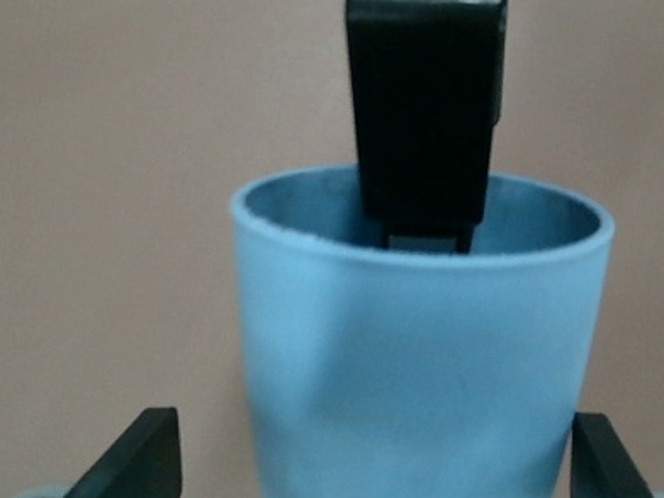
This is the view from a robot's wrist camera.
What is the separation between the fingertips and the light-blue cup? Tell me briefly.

Distance is 4.8 cm.

